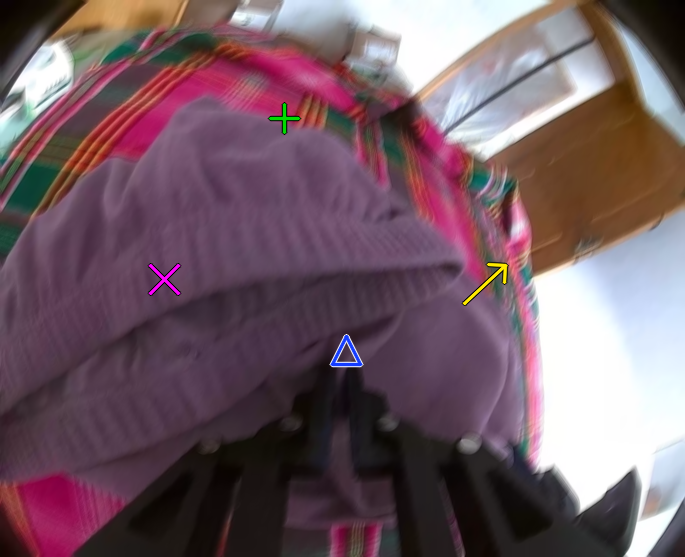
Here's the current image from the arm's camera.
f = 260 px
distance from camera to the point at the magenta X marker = 7.3 centimetres
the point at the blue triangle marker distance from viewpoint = 11.6 centimetres
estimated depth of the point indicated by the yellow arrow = 39.3 centimetres
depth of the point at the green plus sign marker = 18.7 centimetres
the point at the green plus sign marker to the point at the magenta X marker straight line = 19.2 centimetres
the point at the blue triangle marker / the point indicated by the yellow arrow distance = 40.8 centimetres
